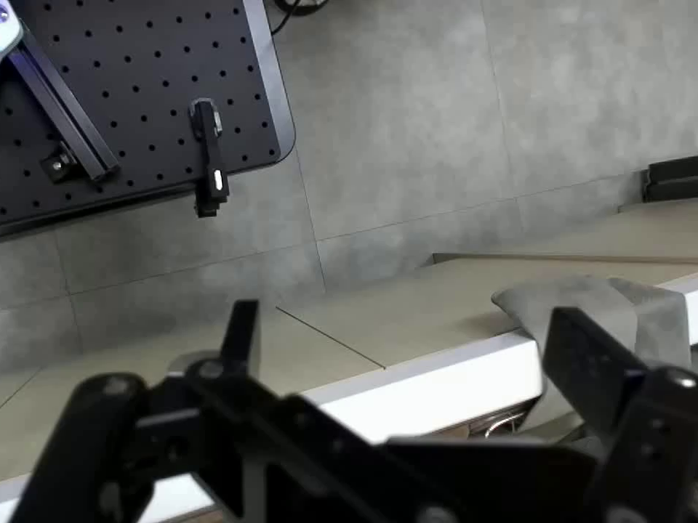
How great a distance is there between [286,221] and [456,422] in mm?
935

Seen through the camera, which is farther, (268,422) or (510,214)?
(510,214)

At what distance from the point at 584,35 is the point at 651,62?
25.8 centimetres

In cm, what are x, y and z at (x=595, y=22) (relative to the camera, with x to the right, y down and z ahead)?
(73.1, -71.5, 166.3)

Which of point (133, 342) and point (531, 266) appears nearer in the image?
point (531, 266)

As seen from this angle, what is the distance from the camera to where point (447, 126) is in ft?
4.985

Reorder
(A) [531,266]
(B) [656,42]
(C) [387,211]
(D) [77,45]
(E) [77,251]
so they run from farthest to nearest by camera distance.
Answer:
(B) [656,42]
(C) [387,211]
(E) [77,251]
(A) [531,266]
(D) [77,45]

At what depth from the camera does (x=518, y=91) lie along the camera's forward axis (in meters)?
1.587

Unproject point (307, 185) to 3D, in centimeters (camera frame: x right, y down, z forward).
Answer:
(-11.1, -20.0, 139.7)

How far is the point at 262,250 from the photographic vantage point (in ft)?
4.489

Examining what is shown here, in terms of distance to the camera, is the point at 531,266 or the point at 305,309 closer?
the point at 531,266

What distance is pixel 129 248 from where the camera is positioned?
126.7 cm

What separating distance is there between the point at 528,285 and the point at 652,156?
1.387m

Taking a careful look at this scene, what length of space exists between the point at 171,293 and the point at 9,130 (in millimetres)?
866

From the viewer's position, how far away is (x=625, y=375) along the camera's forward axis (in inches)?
5.10

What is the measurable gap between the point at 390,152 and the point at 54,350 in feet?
3.250

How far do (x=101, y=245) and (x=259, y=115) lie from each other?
0.870m

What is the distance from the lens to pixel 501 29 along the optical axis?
1560 mm

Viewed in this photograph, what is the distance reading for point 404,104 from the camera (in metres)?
1.475

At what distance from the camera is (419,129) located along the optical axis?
1.494m

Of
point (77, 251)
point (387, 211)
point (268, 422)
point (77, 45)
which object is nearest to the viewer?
point (268, 422)

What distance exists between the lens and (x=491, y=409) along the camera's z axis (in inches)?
21.07

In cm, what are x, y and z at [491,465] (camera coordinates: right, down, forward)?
(2.4, 3.5, 9.2)
